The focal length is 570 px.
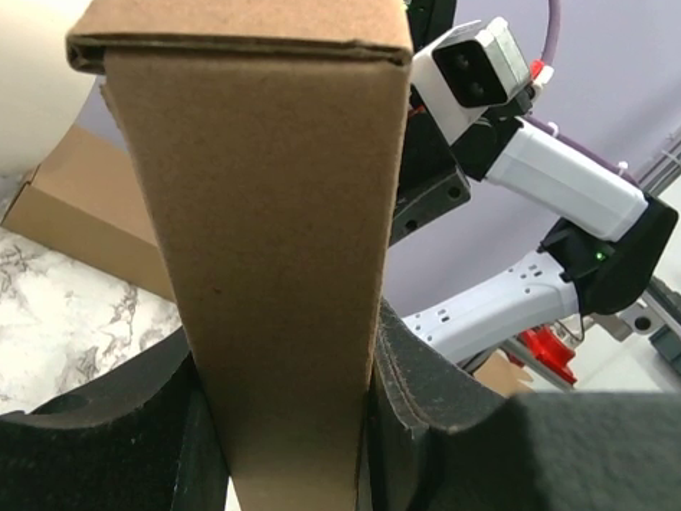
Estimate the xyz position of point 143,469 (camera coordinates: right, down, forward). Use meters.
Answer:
(-0.022, 0.024, 0.063)

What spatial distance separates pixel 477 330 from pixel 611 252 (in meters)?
0.145

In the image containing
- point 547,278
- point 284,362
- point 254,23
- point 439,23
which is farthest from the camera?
point 547,278

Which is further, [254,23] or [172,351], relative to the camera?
[172,351]

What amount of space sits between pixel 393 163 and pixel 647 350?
3166mm

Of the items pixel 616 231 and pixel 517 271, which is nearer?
pixel 616 231

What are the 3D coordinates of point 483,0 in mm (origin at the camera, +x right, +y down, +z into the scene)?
(187, -335, 727)

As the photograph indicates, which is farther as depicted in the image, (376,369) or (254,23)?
(376,369)

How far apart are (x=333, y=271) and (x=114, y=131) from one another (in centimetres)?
80.4

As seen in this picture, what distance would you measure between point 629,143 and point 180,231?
35.20 inches

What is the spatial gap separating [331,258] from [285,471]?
6.9cm

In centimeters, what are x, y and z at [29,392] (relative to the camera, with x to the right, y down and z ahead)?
(-25.0, 11.0, 44.9)

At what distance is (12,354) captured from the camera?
46.3 cm

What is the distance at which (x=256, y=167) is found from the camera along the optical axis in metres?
0.060

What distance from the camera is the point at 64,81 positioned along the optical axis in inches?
19.52

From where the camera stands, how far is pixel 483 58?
297mm

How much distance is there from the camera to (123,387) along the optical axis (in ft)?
0.268

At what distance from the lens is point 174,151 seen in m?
0.058

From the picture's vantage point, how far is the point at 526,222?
86.2 cm

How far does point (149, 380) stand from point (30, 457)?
0.041 m

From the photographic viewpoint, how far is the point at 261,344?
0.085 meters

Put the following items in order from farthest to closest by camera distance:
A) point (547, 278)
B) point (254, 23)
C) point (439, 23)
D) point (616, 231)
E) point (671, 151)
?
1. point (671, 151)
2. point (547, 278)
3. point (616, 231)
4. point (439, 23)
5. point (254, 23)

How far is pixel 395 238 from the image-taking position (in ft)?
1.101
